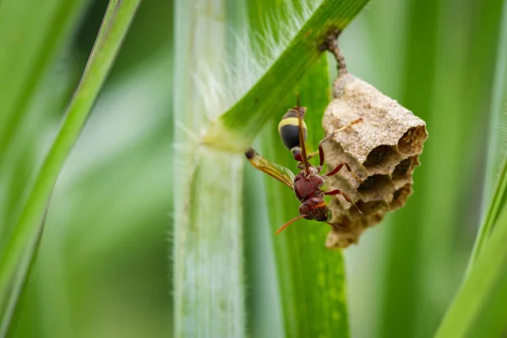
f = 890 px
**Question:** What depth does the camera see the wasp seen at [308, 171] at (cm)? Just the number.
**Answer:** 8.7

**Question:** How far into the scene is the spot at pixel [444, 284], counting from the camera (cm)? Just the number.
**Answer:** 10.6

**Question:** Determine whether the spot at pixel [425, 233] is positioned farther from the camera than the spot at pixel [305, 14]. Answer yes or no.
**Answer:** Yes.

